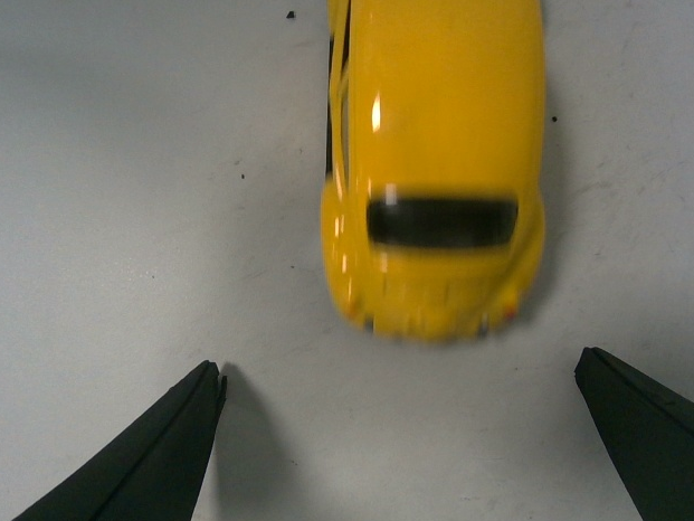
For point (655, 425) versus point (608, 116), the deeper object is point (608, 116).
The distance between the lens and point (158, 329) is 10.7 cm.
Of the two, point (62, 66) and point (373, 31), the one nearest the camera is point (373, 31).
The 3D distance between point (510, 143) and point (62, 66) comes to 11.8 cm.
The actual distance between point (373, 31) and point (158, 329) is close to 8.1 cm.
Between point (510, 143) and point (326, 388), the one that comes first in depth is point (510, 143).
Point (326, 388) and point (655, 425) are 6.5 cm apart.
